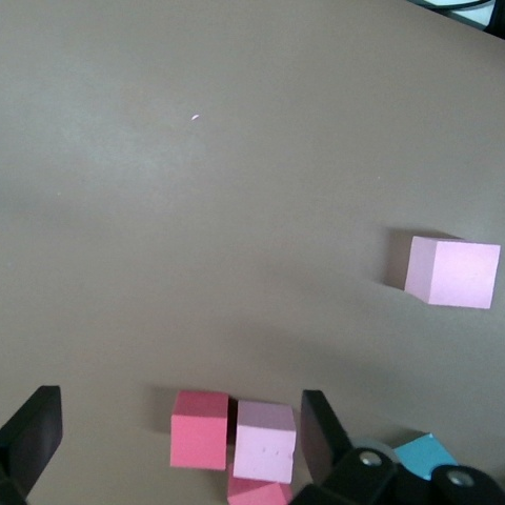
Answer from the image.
- Answer with one object name: which is farther from the gripper's fingertips, the light blue block @ (425, 452) or the pink block @ (450, 270)?
- The light blue block
- The red block @ (242, 486) is where the pink block @ (450, 270) has to end up. Which way does it move, left or right?
- Left
- Which way, up or down in the image, would the pink block @ (450, 270) have to slide to end up at the red block @ (242, 486)?
- Down
